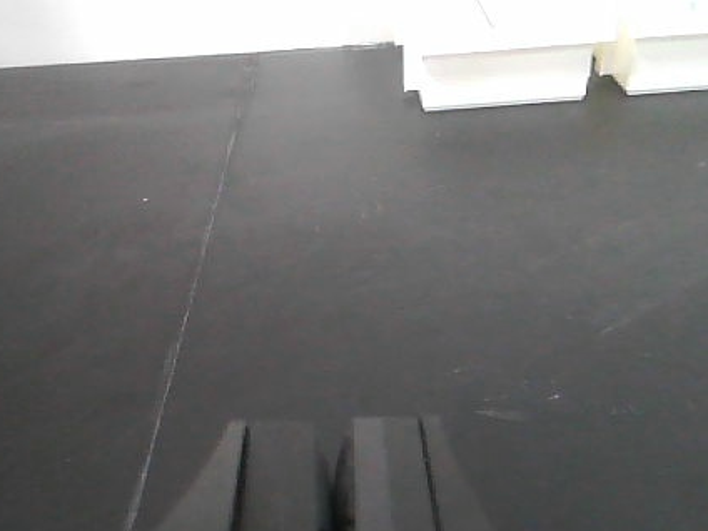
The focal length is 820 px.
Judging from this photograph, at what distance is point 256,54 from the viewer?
32.56 inches

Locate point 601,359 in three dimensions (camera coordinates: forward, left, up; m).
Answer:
(0.376, -0.112, -0.043)

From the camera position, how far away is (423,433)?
0.106 metres

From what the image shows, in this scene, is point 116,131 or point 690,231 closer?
point 690,231

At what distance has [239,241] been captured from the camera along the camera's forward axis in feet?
1.626

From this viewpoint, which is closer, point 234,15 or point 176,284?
point 176,284

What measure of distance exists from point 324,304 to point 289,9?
48.7 cm

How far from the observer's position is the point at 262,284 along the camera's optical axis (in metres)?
0.450

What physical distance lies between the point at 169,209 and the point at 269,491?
0.460 m

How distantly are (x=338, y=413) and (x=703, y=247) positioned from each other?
231mm

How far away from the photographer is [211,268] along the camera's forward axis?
0.470 metres

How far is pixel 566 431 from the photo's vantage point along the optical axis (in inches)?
13.28

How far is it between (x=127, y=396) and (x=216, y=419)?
0.047 meters

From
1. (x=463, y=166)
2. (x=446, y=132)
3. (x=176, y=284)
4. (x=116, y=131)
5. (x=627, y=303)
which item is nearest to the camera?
(x=627, y=303)

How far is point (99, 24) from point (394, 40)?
296 mm

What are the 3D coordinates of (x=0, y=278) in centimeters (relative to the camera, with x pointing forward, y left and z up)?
(47.4, 20.5, -0.7)

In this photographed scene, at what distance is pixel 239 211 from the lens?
1.738ft

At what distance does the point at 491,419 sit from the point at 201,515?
26.8 centimetres

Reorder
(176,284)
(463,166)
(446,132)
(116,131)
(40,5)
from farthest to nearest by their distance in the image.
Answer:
(40,5) → (116,131) → (446,132) → (463,166) → (176,284)

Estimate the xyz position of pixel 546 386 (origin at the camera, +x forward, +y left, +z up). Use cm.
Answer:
(36.2, -8.4, -5.3)

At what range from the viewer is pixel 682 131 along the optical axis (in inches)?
23.40

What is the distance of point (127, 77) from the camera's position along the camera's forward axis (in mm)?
784

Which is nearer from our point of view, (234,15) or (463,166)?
(463,166)
